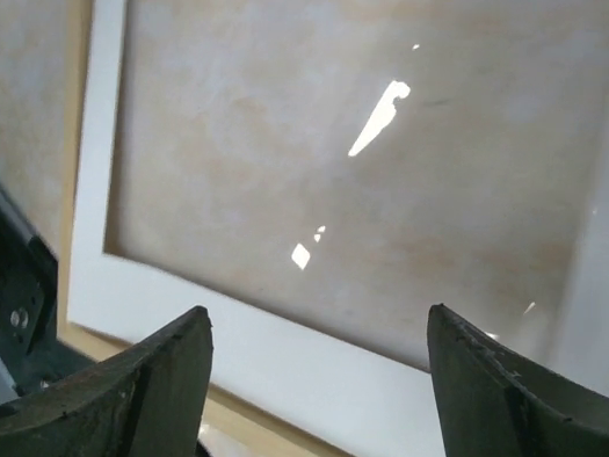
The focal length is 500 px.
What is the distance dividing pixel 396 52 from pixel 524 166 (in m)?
0.07

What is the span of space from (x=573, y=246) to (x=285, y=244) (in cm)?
12.6

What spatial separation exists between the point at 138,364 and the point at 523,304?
14.0 cm

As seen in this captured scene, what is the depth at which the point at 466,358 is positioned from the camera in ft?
0.34

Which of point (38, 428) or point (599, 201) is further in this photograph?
point (599, 201)

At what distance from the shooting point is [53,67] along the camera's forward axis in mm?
346

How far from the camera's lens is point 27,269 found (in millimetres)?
372

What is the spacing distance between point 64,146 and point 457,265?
25.5cm

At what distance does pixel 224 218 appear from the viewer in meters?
0.27

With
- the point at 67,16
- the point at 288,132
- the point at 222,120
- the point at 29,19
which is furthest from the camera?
the point at 29,19

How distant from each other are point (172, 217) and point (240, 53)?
3.87 inches

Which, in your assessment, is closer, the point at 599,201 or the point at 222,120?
the point at 599,201

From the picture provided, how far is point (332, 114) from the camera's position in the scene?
0.22 metres

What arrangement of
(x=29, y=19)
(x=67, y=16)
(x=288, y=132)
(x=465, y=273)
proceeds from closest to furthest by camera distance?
(x=465, y=273), (x=288, y=132), (x=67, y=16), (x=29, y=19)

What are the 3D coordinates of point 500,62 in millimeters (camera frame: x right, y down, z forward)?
(71, -60, 179)

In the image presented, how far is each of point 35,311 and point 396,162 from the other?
29.7cm

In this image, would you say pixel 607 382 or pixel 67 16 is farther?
pixel 67 16

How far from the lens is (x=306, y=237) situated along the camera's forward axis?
0.23 metres

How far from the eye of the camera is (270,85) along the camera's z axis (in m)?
0.24

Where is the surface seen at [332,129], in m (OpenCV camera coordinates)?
(0.012, -0.044, 0.223)

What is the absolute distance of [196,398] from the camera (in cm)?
12.6

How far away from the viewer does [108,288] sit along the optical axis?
0.32 metres

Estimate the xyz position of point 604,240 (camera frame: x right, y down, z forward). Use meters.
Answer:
(0.101, 0.004, 0.162)
